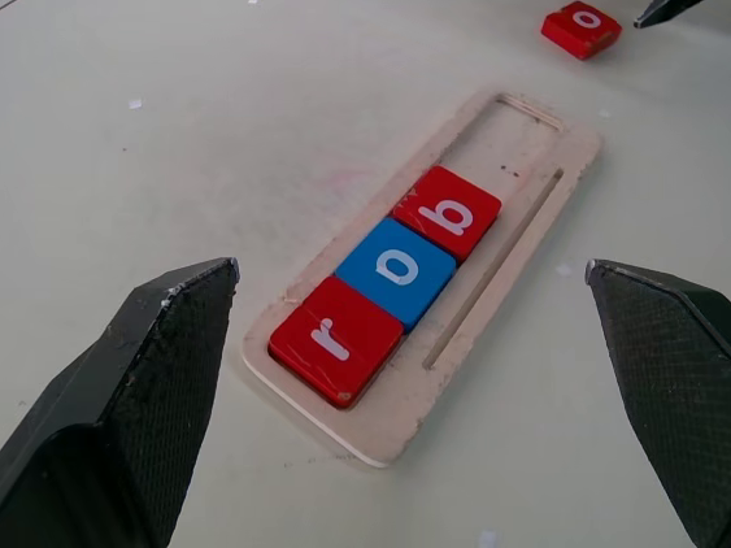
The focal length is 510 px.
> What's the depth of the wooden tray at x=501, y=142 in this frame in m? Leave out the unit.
0.221
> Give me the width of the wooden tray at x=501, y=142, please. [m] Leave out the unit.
0.059
